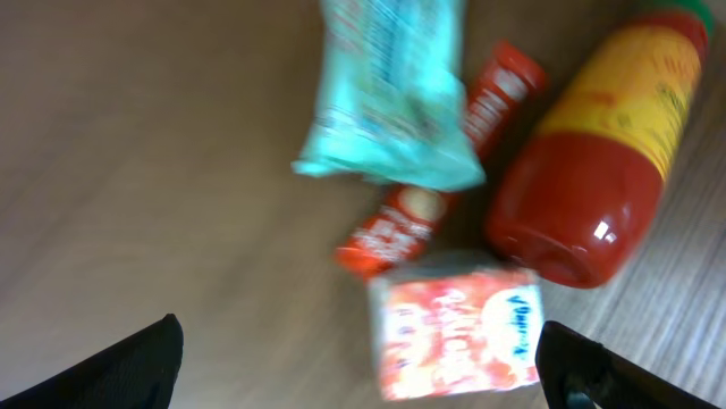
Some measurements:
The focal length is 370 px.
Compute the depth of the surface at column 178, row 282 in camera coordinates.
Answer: 194 millimetres.
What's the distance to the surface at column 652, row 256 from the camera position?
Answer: 201 millimetres.
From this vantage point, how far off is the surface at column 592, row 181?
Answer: 151 millimetres.
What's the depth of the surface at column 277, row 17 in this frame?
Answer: 221 millimetres.
